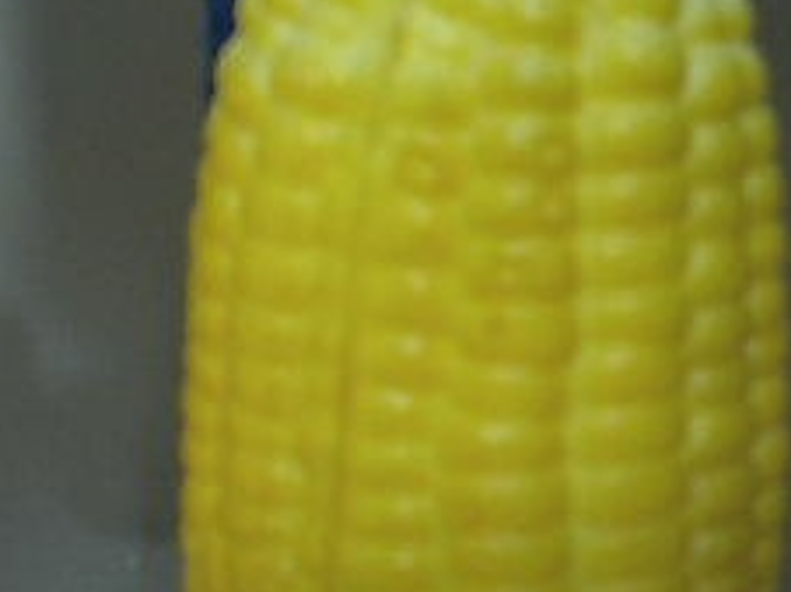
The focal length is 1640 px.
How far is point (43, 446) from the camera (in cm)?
16.4
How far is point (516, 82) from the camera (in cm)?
10.6
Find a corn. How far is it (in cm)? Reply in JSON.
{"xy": [495, 310], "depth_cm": 10.6}
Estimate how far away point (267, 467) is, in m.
0.113
